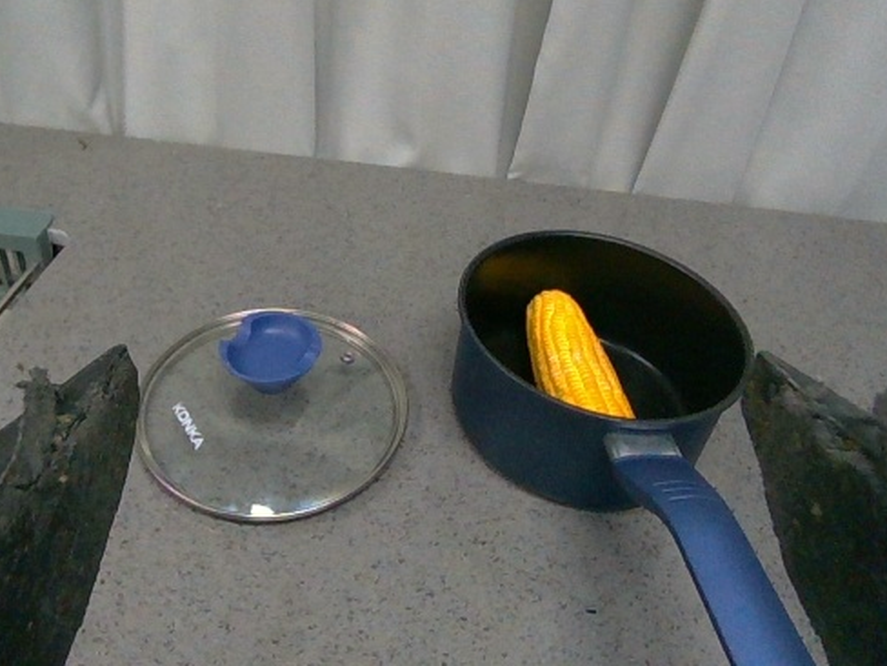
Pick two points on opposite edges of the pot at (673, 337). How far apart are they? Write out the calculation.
Real span ≈ 12.8 cm
Edges: (602, 510), (746, 333)
Apparent span = √((746 − 602)² + (510 − 333)²) = 228 px
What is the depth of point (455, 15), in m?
0.637
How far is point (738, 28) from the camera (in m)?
0.606
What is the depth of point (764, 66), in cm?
62.6
